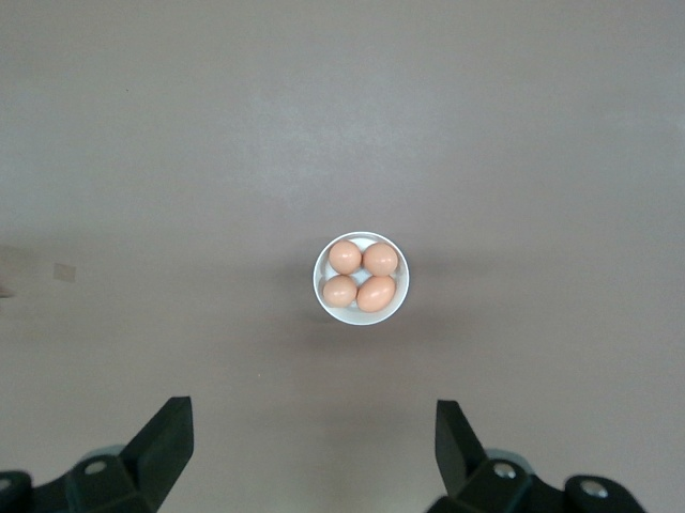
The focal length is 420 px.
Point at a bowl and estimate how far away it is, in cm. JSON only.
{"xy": [350, 314], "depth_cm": 53.5}
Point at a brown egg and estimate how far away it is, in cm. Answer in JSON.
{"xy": [375, 294], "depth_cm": 51.1}
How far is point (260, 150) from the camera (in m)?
0.540
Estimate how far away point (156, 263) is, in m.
0.565
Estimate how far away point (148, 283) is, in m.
0.569
